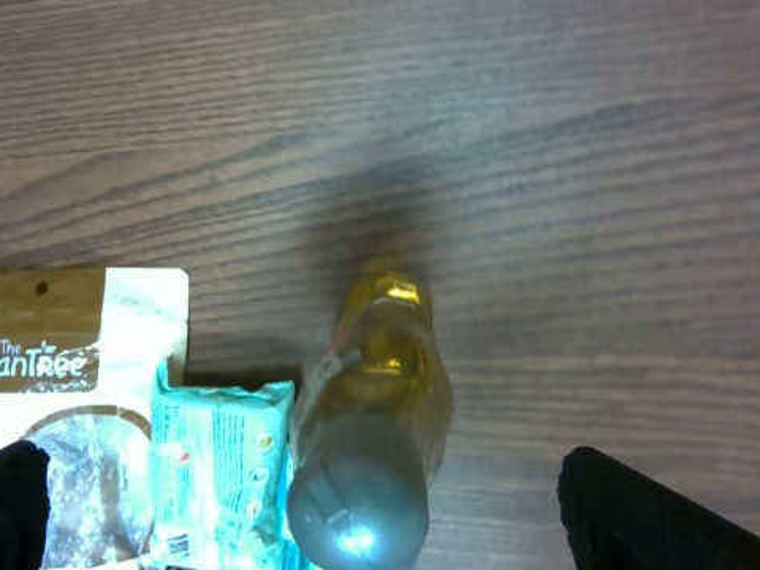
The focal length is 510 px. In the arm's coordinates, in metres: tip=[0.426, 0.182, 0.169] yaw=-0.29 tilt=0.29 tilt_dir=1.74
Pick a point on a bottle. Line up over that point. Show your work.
Bottle: pixel (363, 505)
Where the gripper would land: (329, 414)
Offset right in the picture ≈ 0.009 m
Offset up in the picture ≈ -0.012 m
Picture right, in the arm's axes = (cos(yaw), sin(yaw)) = (cos(-0.29), sin(-0.29)) = (0.958, -0.286)
Picture up, in the arm's axes = (-sin(yaw), cos(yaw)) = (0.286, 0.958)
Move = offset right · picture right + offset up · picture up = 0.009 · (0.958, -0.286) + (-0.012) · (0.286, 0.958) = (0.005, -0.014) m
New position = tip + move = (0.426, 0.182) + (0.005, -0.014) = (0.431, 0.168) m
Length of the move = √(0.005² + (-0.014)²) = 0.015 m
Lined up before moving (within 0.02 m)? 0.015 < 0.02, so yes
